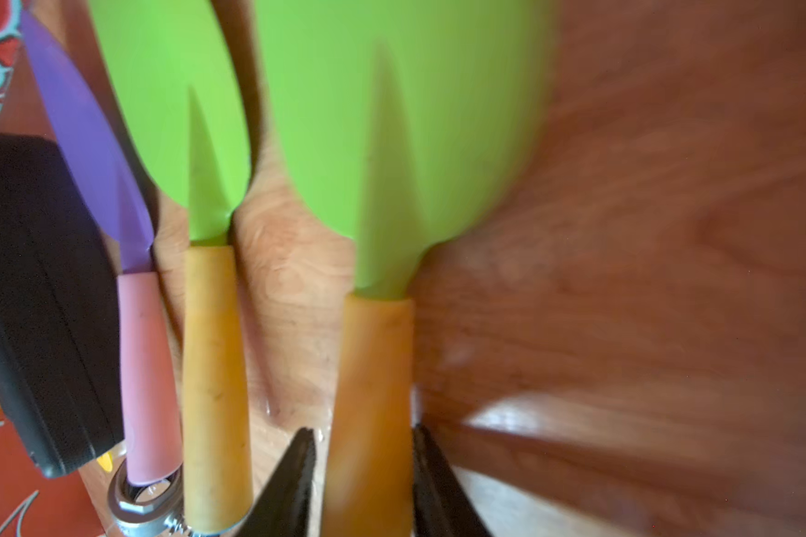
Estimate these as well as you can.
Splitting the picture with one vertical line so the purple shovel at [88, 144] and the green shovel at [406, 86] land on different sides, which side gets the green shovel at [406, 86]: right or left?

Right.

A person faces the camera. To push the pink handle toward the green shovel at [406, 86], which way should they slide it, their left or right?

Left.

If the robot turned its wrist camera as little as possible so that the pink handle just slipped out of view, would it turn left or right?

Right.

Pulled directly away from the camera, would the purple shovel at [88, 144] lead the way ahead of the green shovel at [406, 86]?

Yes.

If the photo is trimmed a little at a time from the bottom, which of the pink handle or the green shovel at [406, 86] gets cut off first?

The pink handle.

